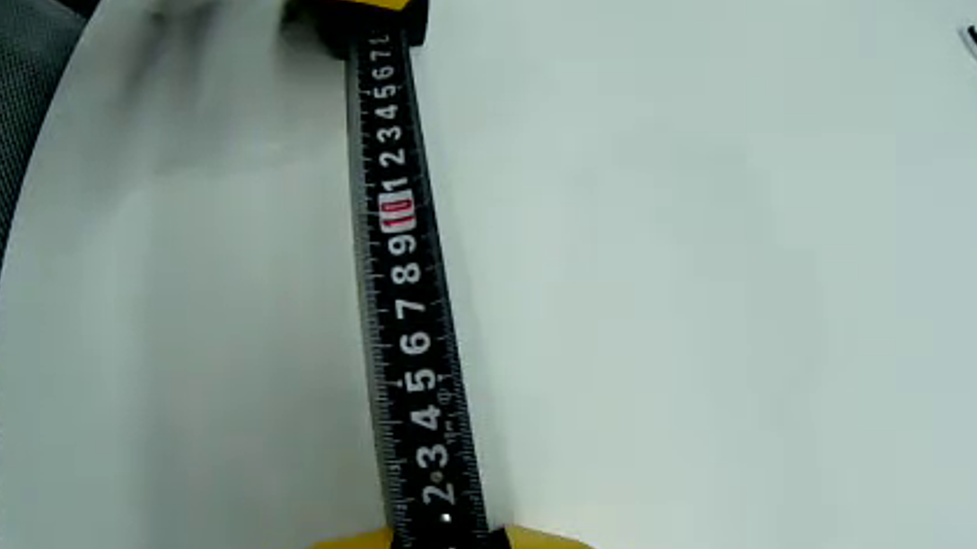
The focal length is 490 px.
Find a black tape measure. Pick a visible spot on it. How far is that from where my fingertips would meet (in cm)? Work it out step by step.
Where the fingertips would meet: pixel (469, 525), depth ≈ 12.5 cm
Black tape measure: pixel (419, 410), depth ≈ 11.5 cm
Forward = object depth − fingertip depth = 11.5 − 12.5 = -1.0 cm
Right of the fingertips ≈ -1.2 cm
Down from the fingertips ≈ -3.5 cm
Straight-line distance = √(forward² + right² + down²) = √((-1.0)² + (-1.2)² + (-3.5)²) = 3.8 cm
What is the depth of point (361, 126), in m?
0.140
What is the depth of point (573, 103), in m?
0.170
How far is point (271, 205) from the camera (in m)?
0.162
